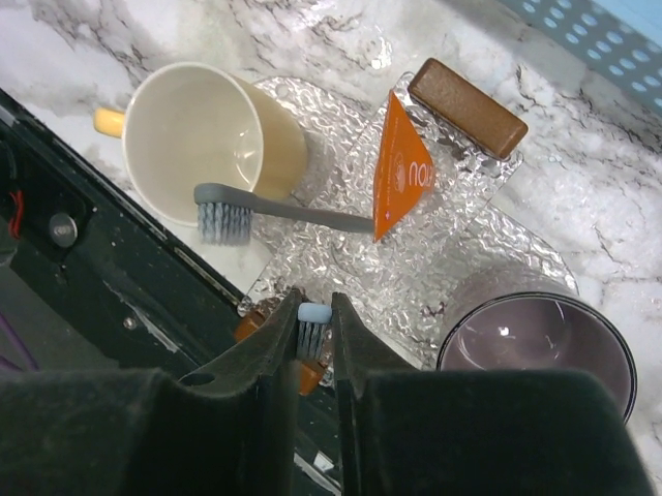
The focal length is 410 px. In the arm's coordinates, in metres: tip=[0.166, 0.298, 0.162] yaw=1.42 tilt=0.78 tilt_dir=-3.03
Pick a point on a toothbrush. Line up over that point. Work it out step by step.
Toothbrush: at (226, 207)
Going straight down, the gripper lands at: (361, 267)
Gap right in the image ≈ -0.015 m
Gap up in the image ≈ 0.036 m
Image right, in the arm's axes = (cos(yaw), sin(yaw)) = (cos(1.42), sin(1.42)) = (0.150, 0.989)
Image up, in the arm's axes = (-sin(yaw), cos(yaw)) = (-0.989, 0.150)
Move = gap right × image right + gap up × image up = -0.015 × (0.150, 0.989) + 0.036 × (-0.989, 0.150) = (-0.038, -0.009) m
Target = tip + move = (0.166, 0.298) + (-0.038, -0.009) = (0.128, 0.289) m
Distance to move = √((-0.038)² + (-0.009)²) = 0.039 m
Lined up before moving (within 0.02 m)? 0.039 ≥ 0.02, so no
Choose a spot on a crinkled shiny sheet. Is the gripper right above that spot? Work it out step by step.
Crinkled shiny sheet: at (398, 279)
Going straight down, the gripper lands at: (361, 267)
Gap right in the image ≈ 0.021 m
Gap up in the image ≈ -0.007 m
Image right, in the arm's axes = (cos(yaw), sin(yaw)) = (cos(1.42), sin(1.42)) = (0.150, 0.989)
Image up, in the arm's axes = (-sin(yaw), cos(yaw)) = (-0.989, 0.150)
Move = gap right × image right + gap up × image up = 0.021 × (0.150, 0.989) + (-0.007) × (-0.989, 0.150) = (0.010, 0.020) m
Target = tip + move = (0.166, 0.298) + (0.010, 0.020) = (0.176, 0.318) m
Distance to move = √(0.010² + 0.020²) = 0.022 m
Lined up (within 0.02 m)? 0.022 ≥ 0.02, so no
